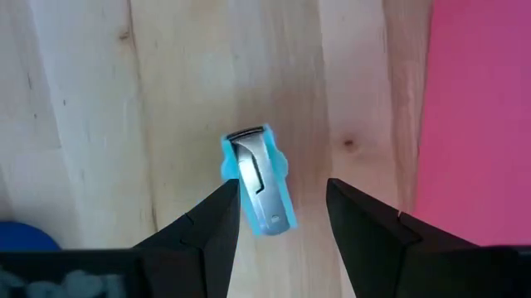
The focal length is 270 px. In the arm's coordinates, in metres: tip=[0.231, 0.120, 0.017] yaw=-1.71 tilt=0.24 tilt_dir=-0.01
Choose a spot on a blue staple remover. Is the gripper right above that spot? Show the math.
Blue staple remover: pixel (256, 182)
Spot straight below the gripper: (287, 182)
Offset right in the image ~ -0.014 m
Offset up in the image ~ 0.000 m
Image right, in the arm's axes = (cos(yaw), sin(yaw)) = (cos(-1.71), sin(-1.71)) = (-0.139, -0.990)
Image up, in the arm's axes = (-sin(yaw), cos(yaw)) = (0.990, -0.139)
Move = offset right * image right + offset up * image up = -0.014 * (-0.139, -0.990) + 0.000 * (0.990, -0.139) = (0.002, 0.014) m
Goal = tip + move = (0.231, 0.120) + (0.002, 0.014) = (0.233, 0.134) m
Length of the move = sqrt(0.002**2 + 0.014**2) = 0.014 m
Lined up (within 0.02 m)? 0.014 < 0.02, so yes
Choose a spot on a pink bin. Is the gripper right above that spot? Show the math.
Pink bin: pixel (477, 124)
Spot straight below the gripper: (287, 182)
Offset right in the image ~ 0.098 m
Offset up in the image ~ 0.027 m
Image right, in the arm's axes = (cos(yaw), sin(yaw)) = (cos(-1.71), sin(-1.71)) = (-0.139, -0.990)
Image up, in the arm's axes = (-sin(yaw), cos(yaw)) = (0.990, -0.139)
Move = offset right * image right + offset up * image up = 0.098 * (-0.139, -0.990) + 0.027 * (0.990, -0.139) = (0.013, -0.101) m
Goal = tip + move = (0.231, 0.120) + (0.013, -0.101) = (0.244, 0.019) m
Length of the move = sqrt(0.013**2 + (-0.101)**2) = 0.102 m
Lined up (within 0.02 m)? 0.102 >= 0.02, so no
